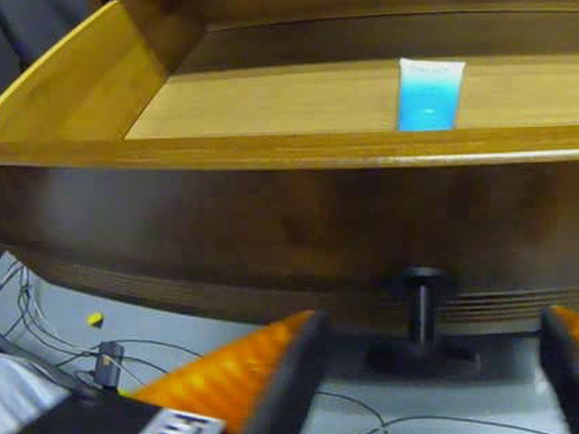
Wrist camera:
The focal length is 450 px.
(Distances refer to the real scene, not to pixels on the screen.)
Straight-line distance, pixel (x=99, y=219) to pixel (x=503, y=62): 30 cm.
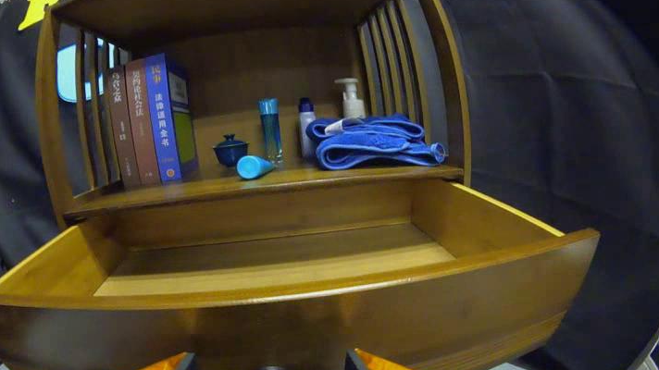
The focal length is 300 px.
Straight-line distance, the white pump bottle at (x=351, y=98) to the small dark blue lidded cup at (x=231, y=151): 27 cm.
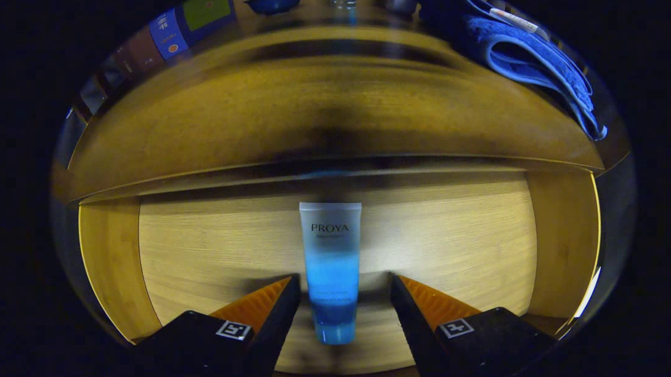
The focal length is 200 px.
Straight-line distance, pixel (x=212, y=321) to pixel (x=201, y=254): 13 cm.
